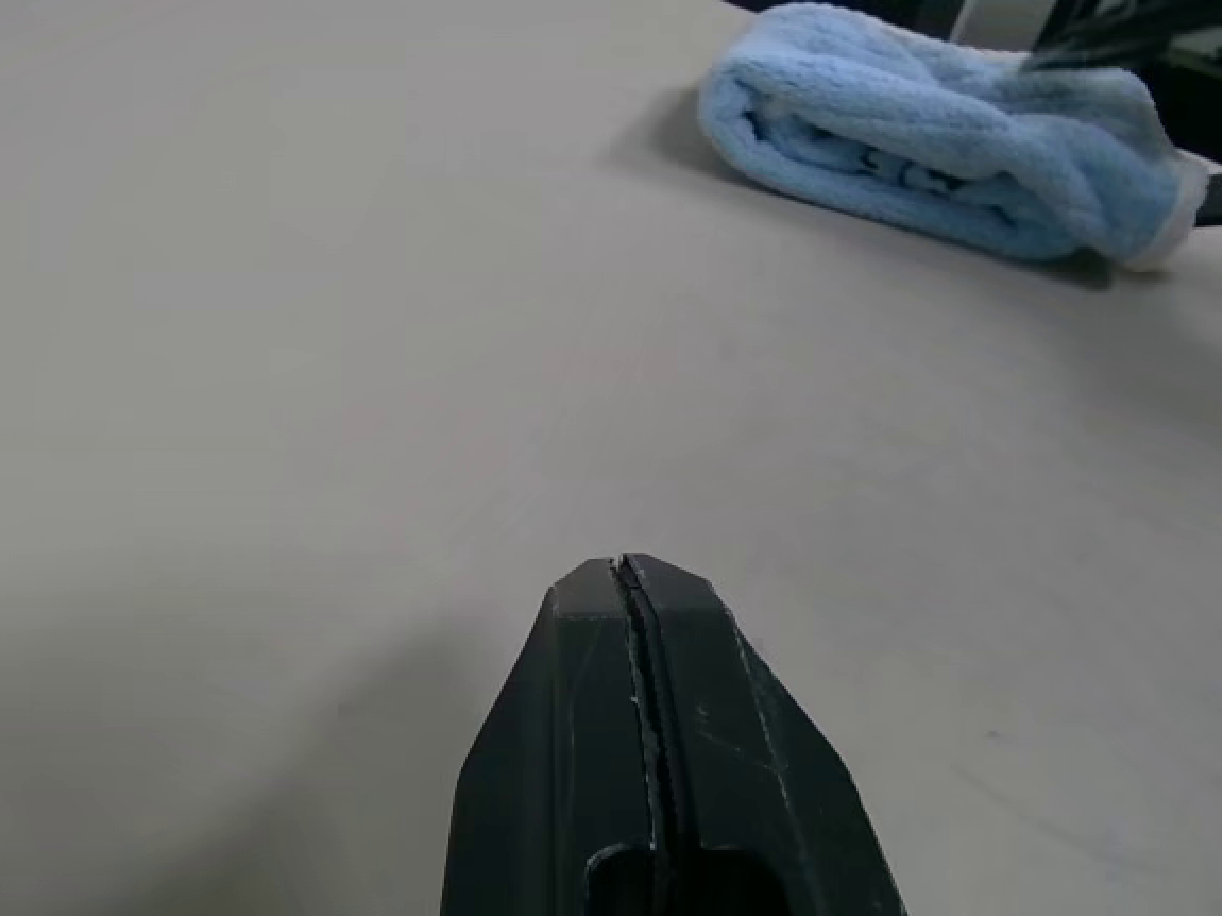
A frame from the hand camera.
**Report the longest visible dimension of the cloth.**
17.8 centimetres.

